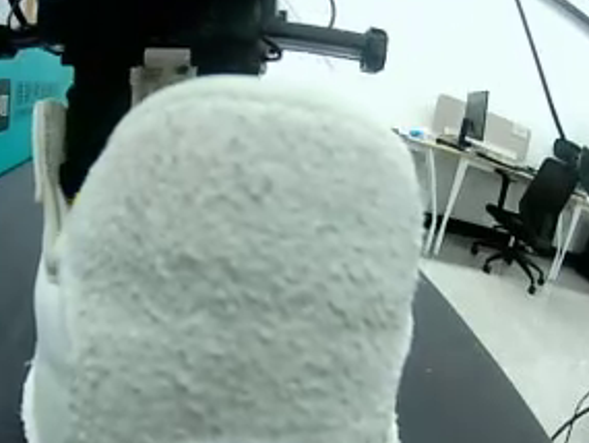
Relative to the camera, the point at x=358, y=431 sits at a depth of 0.2 ft.
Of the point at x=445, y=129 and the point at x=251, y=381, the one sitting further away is the point at x=445, y=129.
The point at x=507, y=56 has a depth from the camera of 10.9 ft.
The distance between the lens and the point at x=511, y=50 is 10.8 ft.
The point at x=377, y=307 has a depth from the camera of 0.2 ft.
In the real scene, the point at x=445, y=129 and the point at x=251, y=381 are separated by 12.0 ft, point to point.
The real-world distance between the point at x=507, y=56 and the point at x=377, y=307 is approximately 13.3 ft.
